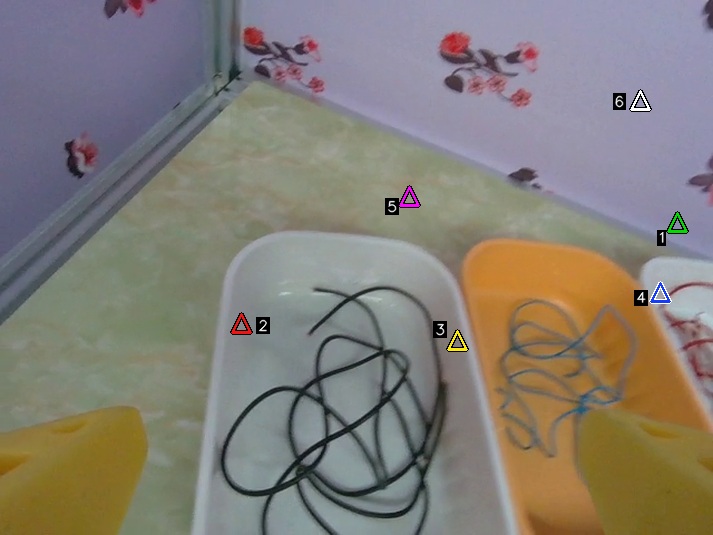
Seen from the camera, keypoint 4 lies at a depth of 16.6 inches.
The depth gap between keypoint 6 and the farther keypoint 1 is 3.1 inches.
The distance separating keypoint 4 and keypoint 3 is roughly 10.1 inches.
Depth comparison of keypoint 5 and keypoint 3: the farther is keypoint 5.
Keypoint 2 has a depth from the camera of 11.9 inches.
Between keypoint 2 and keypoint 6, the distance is 17.7 inches.
